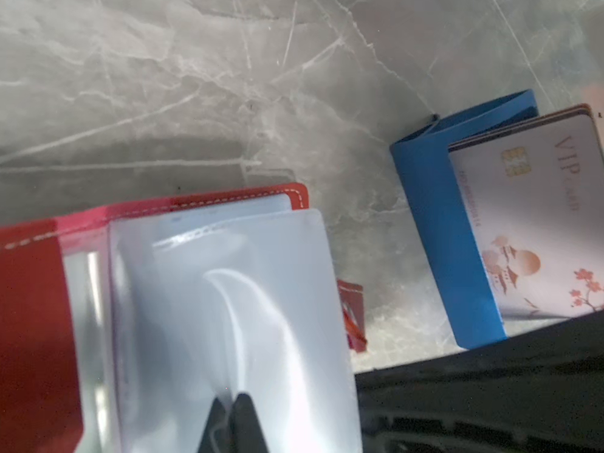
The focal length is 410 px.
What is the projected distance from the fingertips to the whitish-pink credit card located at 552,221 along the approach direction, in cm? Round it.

9 centimetres.

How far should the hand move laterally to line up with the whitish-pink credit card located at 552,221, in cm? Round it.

13 centimetres right.

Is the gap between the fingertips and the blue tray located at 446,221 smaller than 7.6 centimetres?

No.

